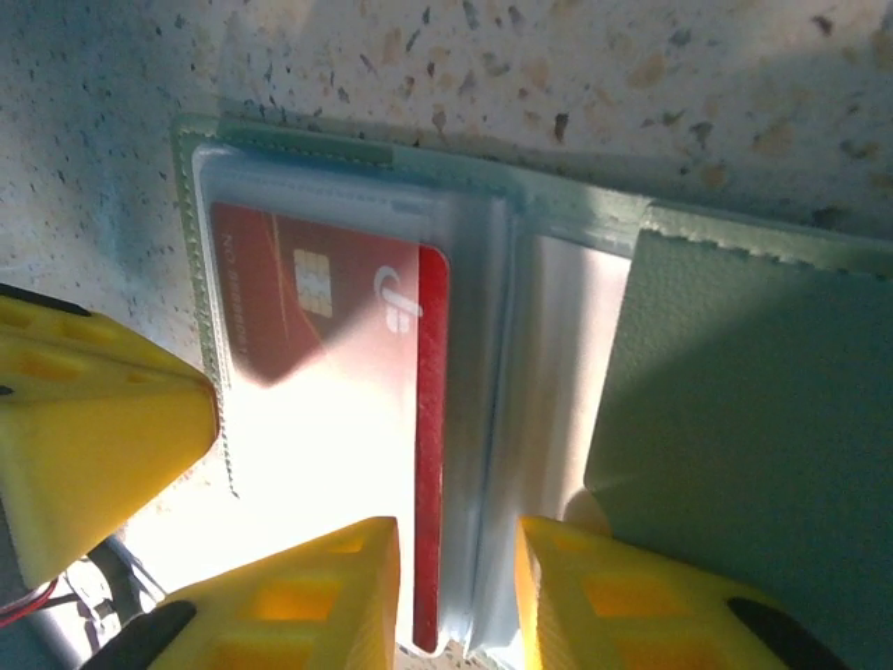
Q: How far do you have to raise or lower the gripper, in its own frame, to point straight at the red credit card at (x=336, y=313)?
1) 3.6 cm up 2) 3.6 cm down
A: 1) 3.6 cm up
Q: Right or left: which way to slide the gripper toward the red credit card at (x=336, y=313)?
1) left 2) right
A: 1) left
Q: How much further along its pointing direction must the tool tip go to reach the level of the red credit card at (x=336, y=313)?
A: 1.5 cm
